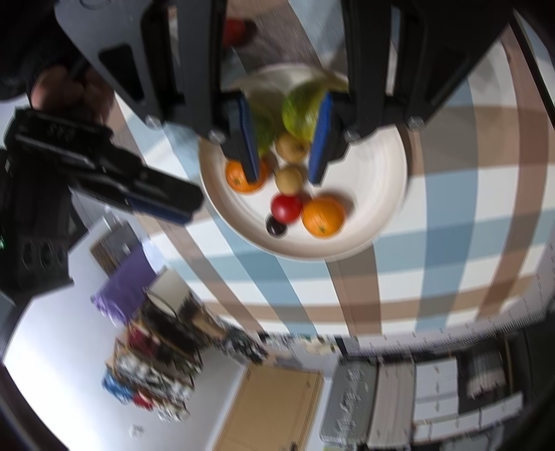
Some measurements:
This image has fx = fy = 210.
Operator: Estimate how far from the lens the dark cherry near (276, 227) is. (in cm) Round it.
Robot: about 22 cm
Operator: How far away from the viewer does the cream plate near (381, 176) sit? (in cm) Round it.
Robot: about 17 cm
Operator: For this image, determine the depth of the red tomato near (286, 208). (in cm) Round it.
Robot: about 20 cm
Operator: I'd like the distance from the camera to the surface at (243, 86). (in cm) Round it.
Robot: about 14 cm
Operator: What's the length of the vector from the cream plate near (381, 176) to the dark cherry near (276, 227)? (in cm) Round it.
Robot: about 12 cm
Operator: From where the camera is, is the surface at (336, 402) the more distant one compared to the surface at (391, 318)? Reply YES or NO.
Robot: YES
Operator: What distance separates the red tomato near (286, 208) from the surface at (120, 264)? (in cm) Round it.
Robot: about 146 cm
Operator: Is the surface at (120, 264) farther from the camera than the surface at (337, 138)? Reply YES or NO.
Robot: YES
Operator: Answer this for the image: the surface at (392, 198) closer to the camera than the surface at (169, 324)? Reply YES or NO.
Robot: YES
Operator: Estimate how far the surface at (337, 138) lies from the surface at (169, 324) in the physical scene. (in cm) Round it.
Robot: about 166 cm
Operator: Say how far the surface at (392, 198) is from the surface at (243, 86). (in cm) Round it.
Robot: about 16 cm
